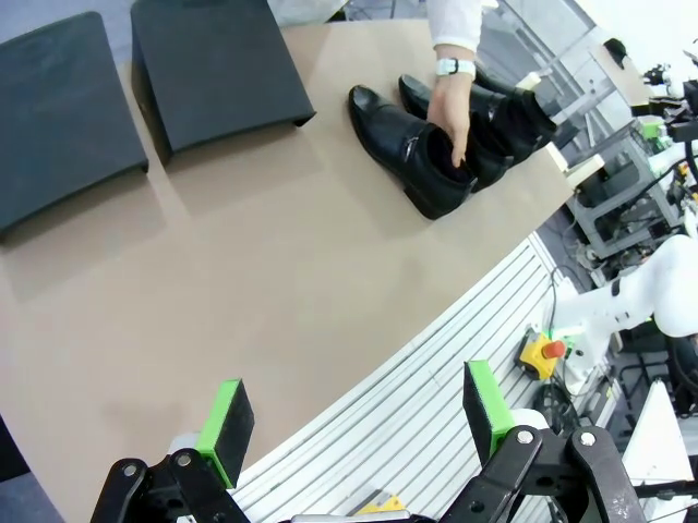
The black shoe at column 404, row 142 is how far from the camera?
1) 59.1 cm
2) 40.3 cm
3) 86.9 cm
1
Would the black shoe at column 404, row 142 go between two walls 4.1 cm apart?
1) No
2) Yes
1
